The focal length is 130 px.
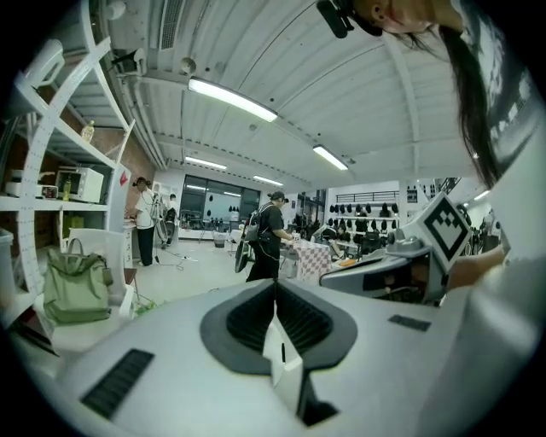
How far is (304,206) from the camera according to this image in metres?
4.722

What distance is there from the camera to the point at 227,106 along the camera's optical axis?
1.678 meters

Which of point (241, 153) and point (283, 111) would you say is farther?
point (241, 153)

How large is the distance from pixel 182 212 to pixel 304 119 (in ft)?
13.753

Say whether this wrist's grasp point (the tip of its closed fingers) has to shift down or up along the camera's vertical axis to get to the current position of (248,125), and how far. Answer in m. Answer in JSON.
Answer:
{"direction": "up", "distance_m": 1.827}

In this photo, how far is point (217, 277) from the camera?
1.984m

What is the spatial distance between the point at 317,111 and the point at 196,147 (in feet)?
9.380

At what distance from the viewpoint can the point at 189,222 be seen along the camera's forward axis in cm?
380.2

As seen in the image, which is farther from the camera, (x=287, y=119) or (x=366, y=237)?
(x=366, y=237)

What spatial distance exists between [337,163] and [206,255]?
12.488ft

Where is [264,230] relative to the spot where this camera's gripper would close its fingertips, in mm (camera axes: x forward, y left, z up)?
(1435, 117, -107)

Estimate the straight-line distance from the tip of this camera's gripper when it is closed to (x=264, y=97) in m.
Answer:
2.302

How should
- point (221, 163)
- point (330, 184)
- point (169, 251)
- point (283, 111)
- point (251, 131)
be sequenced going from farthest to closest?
point (330, 184) → point (221, 163) → point (169, 251) → point (251, 131) → point (283, 111)

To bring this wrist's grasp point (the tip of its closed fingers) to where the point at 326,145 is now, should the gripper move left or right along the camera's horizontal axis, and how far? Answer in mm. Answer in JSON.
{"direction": "right", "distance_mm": 1141}

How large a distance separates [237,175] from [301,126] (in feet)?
9.538

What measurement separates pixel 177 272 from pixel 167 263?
1.508 feet

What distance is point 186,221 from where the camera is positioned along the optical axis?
3.747 m

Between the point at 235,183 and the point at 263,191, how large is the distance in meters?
1.039

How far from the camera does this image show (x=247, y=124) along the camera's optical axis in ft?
7.024

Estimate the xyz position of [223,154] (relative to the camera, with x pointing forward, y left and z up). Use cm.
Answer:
(314.6, 137.0, 169.7)

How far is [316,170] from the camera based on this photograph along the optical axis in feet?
12.462

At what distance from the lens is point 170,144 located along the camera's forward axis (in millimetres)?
2362

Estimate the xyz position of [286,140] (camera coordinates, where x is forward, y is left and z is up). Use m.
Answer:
(2.555, -0.268, 1.664)

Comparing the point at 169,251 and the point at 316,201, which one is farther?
the point at 316,201

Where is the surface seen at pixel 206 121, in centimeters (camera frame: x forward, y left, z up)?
(202.8, 131.9, 187.9)

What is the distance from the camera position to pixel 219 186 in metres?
4.152

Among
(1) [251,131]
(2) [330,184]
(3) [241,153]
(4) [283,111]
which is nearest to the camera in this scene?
(4) [283,111]
